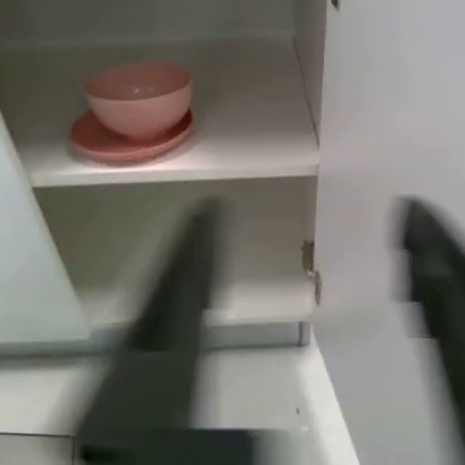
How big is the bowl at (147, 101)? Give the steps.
Actual span ≈ 12.7 cm
Edge pixels: (88, 101), (190, 101)
Apparent span = 190 - 88 = 102 px
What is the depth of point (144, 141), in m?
0.606
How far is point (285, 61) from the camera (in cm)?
77.4
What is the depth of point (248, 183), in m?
0.951
